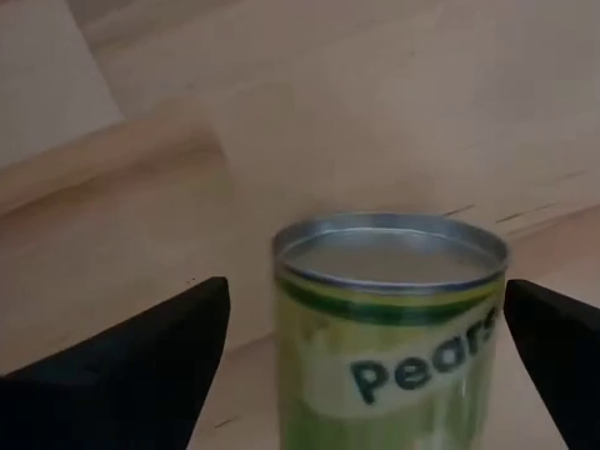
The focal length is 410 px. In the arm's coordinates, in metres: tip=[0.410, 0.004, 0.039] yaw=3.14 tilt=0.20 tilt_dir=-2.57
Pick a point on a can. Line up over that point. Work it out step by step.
Can: pixel (416, 369)
Going straight down, the gripper lands at: (375, 299)
Offset right in the picture ≈ 0.006 m
Offset up in the picture ≈ -0.012 m
Picture right, in the arm's axes = (cos(yaw), sin(yaw)) = (cos(3.14), sin(3.14)) = (-1.000, 0.002)
Picture up, in the arm's axes = (-sin(yaw), cos(yaw)) = (-0.002, -1.000)
Move = offset right × picture right + offset up × picture up = 0.006 × (-1.000, 0.002) + (-0.012) × (-0.002, -1.000) = (-0.006, 0.012) m
Goal = tip + move = (0.410, 0.004) + (-0.006, 0.012) = (0.404, 0.016) m
Length of the move = √((-0.006)² + 0.012²) = 0.013 m
Lined up to begin with (within 0.02 m)? 0.013 < 0.02, so yes
